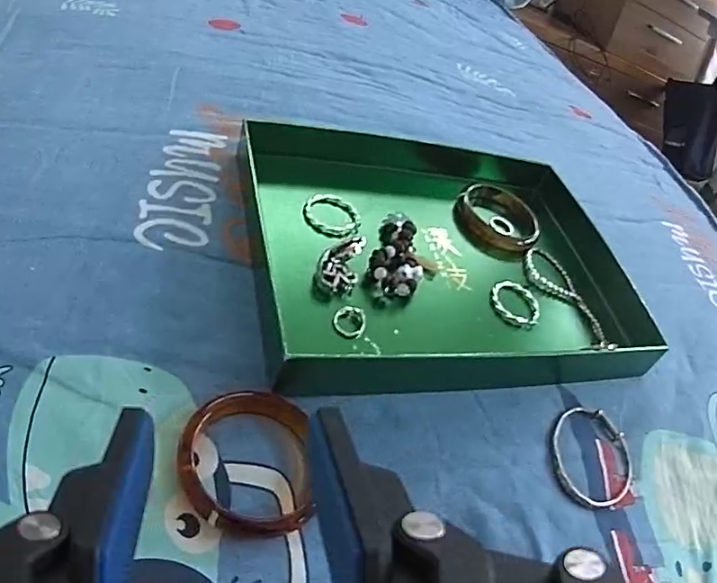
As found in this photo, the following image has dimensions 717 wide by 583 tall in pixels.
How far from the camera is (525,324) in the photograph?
0.38 meters

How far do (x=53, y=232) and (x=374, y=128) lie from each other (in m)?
0.32

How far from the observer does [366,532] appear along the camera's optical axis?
0.264 feet

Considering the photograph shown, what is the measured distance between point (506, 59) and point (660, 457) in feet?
2.56

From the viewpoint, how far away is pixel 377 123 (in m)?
0.54

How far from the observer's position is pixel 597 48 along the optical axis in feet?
5.49

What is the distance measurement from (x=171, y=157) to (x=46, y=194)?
10.3 centimetres

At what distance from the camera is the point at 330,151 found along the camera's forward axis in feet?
1.45

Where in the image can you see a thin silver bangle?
(592, 458)

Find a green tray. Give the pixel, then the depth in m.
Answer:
[464, 368], 0.309 m

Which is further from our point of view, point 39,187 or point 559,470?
point 39,187

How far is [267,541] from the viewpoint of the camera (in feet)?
0.78

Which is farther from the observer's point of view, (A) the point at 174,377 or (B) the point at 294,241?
(B) the point at 294,241

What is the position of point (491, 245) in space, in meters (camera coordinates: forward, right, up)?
(0.440, 0.109, 0.036)

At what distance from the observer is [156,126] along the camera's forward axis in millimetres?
423

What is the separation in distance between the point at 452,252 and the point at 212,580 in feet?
0.94

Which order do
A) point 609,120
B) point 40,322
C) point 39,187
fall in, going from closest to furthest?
point 40,322
point 39,187
point 609,120

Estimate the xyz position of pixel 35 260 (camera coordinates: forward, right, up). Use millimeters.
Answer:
(292, -193, 18)

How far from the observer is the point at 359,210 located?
0.42 m

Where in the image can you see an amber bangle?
[246, 462]
